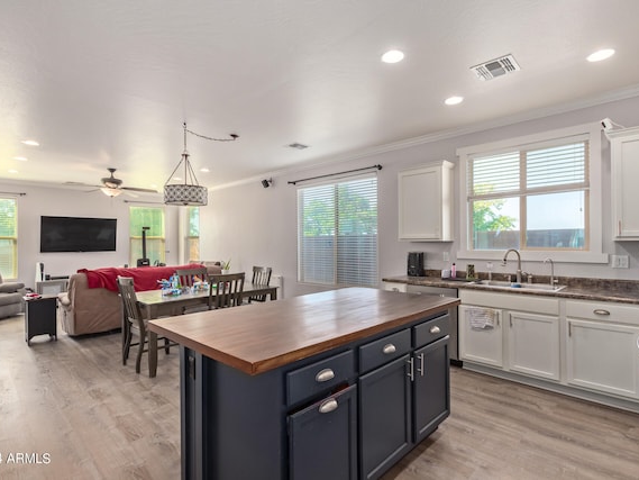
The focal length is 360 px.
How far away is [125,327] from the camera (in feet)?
13.4

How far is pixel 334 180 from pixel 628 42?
3786 mm

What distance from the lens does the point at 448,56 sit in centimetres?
250

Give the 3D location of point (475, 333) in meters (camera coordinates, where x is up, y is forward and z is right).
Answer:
(-0.92, 3.50, 1.55)

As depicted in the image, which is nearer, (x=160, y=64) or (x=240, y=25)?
(x=240, y=25)

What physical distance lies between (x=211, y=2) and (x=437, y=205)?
2980 mm

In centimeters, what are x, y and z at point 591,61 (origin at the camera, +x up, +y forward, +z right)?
(129, 254, 197)

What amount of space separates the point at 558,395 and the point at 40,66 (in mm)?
4821

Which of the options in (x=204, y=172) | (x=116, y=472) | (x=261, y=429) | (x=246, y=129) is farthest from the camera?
(x=204, y=172)

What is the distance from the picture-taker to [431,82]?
9.55 feet

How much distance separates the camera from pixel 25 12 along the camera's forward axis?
203 cm

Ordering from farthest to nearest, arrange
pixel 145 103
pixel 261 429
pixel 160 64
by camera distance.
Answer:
pixel 145 103, pixel 160 64, pixel 261 429

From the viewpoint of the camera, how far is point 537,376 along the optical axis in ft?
10.2

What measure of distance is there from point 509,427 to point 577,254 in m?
1.78

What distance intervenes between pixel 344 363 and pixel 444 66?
2255 mm

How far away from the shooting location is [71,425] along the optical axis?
2.67 meters

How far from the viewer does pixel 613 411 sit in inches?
107

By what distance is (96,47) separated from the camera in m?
2.40

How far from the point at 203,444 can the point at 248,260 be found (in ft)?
18.9

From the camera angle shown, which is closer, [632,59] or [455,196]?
[632,59]

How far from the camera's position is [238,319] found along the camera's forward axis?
200 centimetres

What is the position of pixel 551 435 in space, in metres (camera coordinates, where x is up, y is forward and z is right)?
(-1.34, 2.41, 1.59)
